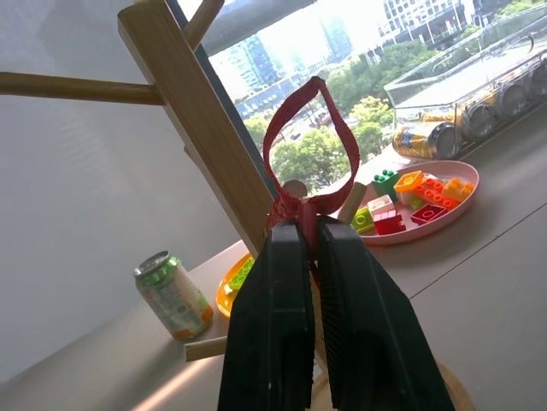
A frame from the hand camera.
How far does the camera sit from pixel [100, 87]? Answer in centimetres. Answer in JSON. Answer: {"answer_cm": 17.6}
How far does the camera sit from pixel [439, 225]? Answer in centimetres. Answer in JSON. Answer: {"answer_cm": 41.5}
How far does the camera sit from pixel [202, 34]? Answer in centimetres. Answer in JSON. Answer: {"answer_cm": 18.7}
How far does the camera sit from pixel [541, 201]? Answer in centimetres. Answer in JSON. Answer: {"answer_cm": 37.5}
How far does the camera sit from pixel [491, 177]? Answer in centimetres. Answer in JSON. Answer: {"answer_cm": 46.7}
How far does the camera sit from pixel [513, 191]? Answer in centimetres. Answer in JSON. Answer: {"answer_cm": 41.5}
